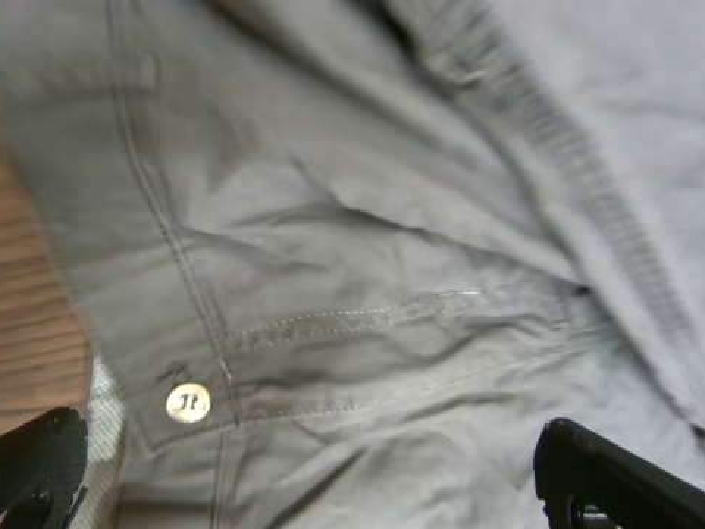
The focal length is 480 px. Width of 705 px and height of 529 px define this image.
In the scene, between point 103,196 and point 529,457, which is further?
point 529,457

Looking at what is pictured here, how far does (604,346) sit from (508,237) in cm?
10.6

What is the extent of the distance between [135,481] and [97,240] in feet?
0.31

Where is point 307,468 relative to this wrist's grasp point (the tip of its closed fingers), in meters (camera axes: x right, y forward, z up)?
(-0.010, 0.096, -0.048)

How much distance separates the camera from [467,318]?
0.21 m

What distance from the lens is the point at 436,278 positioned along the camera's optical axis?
0.20 m

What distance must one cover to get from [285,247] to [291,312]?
0.03 m

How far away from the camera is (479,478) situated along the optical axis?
22.2 cm

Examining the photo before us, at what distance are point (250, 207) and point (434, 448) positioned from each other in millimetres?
130

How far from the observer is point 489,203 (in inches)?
6.65

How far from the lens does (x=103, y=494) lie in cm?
17.4

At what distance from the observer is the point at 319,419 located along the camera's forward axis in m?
0.19

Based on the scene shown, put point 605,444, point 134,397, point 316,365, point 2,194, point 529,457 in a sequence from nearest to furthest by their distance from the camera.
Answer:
1. point 605,444
2. point 2,194
3. point 134,397
4. point 316,365
5. point 529,457

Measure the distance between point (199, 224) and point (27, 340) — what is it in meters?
0.07

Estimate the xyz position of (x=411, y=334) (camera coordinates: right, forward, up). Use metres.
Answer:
(0.025, 0.206, -0.030)

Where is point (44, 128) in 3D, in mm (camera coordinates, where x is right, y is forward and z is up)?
(-97, 142, 43)

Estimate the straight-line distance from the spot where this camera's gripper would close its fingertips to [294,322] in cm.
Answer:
9.4

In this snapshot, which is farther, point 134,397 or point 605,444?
point 134,397

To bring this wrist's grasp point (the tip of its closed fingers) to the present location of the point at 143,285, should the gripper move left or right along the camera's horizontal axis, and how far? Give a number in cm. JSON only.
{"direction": "left", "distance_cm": 6.5}

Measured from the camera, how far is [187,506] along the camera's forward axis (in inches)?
7.19

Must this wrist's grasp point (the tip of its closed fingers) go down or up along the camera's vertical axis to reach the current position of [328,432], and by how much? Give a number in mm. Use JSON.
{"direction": "down", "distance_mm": 34}

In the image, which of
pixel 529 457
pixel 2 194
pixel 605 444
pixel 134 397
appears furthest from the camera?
pixel 529 457

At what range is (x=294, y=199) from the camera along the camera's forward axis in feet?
0.55

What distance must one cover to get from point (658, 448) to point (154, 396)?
0.27 metres

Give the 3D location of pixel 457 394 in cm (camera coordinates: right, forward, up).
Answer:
(4.6, 21.3, -5.7)

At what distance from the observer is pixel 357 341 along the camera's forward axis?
0.649 ft

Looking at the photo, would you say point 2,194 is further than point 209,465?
No
